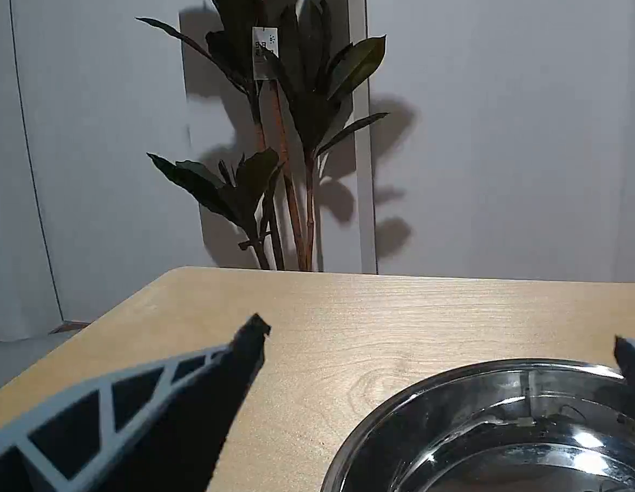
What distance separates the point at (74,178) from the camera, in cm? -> 203.0 cm.
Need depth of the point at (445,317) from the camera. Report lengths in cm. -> I'd estimate 42.8 cm.
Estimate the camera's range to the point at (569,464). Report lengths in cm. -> Looks like 25.8 cm.
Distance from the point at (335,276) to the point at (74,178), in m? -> approx 1.772 m
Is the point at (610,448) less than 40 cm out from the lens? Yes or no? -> Yes
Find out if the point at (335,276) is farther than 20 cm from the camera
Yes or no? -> Yes
